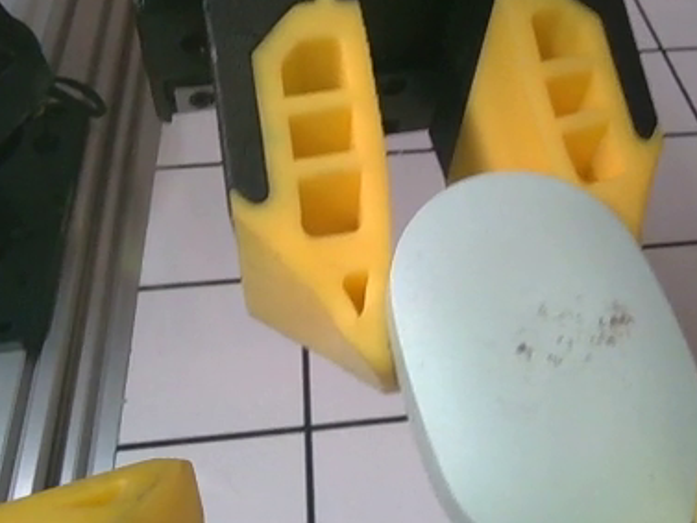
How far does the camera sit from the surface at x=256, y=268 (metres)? 0.123 metres
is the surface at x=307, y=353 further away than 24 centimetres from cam yes
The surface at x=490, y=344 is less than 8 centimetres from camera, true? no
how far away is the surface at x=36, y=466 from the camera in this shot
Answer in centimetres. 39.3 centimetres
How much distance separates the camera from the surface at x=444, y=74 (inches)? 6.5 inches
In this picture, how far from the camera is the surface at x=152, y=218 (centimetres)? 48.8 centimetres
